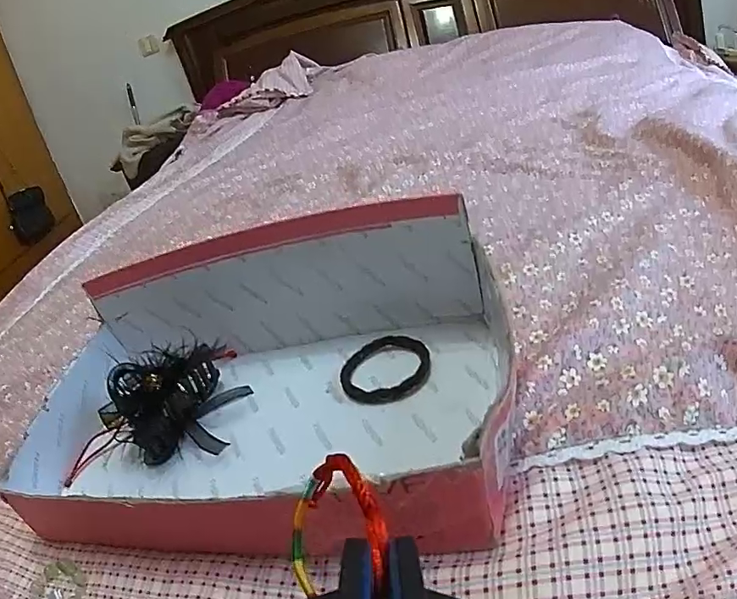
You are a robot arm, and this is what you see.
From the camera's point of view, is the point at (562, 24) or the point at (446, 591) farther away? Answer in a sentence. Measured from the camera, the farther of the point at (446, 591) and the point at (562, 24) is the point at (562, 24).
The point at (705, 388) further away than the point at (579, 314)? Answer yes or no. No
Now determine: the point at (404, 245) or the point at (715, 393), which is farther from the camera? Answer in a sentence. Between the point at (715, 393) and the point at (404, 245), the one that lies farther from the camera is the point at (404, 245).
